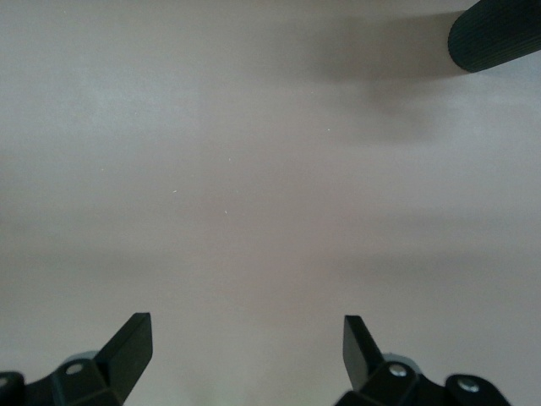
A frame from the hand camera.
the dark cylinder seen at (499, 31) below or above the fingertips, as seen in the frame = above
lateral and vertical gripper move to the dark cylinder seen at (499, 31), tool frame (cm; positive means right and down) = [28.4, -23.8]
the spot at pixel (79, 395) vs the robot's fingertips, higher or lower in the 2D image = lower
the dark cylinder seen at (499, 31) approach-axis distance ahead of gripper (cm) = 25.0
